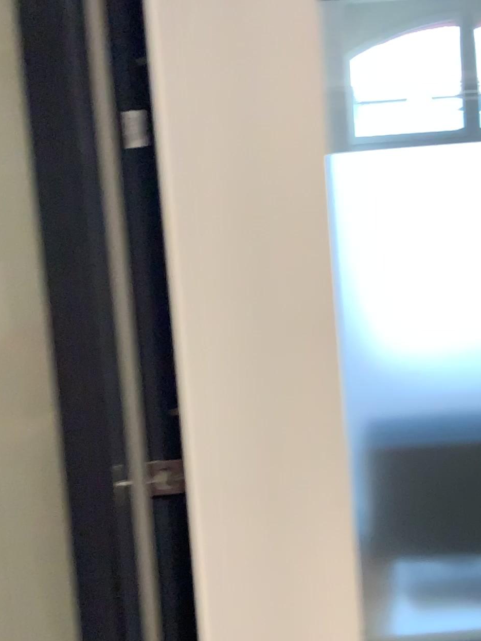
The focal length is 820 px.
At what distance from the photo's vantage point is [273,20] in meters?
1.23

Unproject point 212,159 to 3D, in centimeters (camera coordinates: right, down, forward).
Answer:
(-4, -24, 123)

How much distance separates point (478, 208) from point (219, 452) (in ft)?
2.58

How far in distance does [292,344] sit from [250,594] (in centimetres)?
39

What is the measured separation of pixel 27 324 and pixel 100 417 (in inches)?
7.7

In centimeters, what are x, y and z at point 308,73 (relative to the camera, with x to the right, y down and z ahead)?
(10, -36, 124)

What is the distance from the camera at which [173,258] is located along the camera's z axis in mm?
1227

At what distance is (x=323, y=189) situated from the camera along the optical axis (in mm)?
1622

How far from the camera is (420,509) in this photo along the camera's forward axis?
5.43 ft

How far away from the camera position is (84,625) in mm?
1124

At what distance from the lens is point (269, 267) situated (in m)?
1.23

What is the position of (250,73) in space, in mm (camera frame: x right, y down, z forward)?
(15, -359, 1234)

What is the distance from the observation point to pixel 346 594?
123 cm

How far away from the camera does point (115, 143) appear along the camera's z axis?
4.05ft

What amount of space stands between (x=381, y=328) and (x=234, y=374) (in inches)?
20.5

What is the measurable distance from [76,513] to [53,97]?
1.84 ft

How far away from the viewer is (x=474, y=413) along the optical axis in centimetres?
166

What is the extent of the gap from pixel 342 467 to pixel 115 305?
1.38 feet
